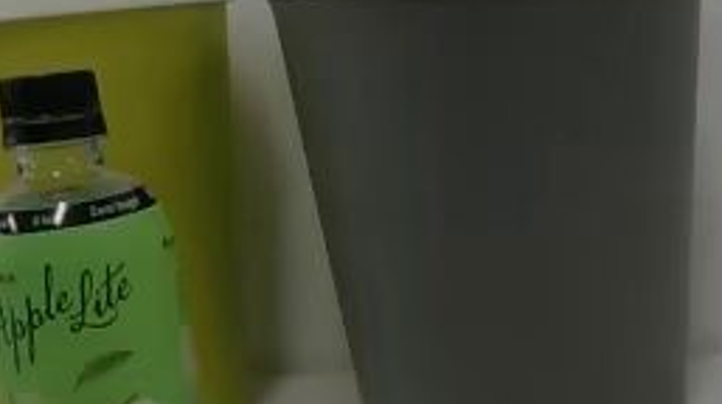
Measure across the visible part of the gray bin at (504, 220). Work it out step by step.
Actual span: about 16.1 cm
Opposite edges: (330, 251), (688, 218)
Apparent span = sqrt((688 - 330)^2 + (251 - 218)^2) = 360 px
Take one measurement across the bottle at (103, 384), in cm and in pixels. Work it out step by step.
Actual span: about 5.8 cm
Opposite edges: (0, 402), (189, 371)
Apparent span = sqrt((189 - 0)^2 + (402 - 371)^2) = 192 px
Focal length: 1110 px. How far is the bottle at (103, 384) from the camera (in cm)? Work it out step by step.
Distance = focal length * actual span / apparent span = 1110 * 5.8 / 192 = 33.5 cm
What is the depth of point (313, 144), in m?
0.48
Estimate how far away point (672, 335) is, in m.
0.51
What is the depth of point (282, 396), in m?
0.65
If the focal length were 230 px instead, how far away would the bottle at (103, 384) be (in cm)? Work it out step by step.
Distance = focal length * actual span / apparent span = 230 * 5.8 / 192 = 6.9 cm
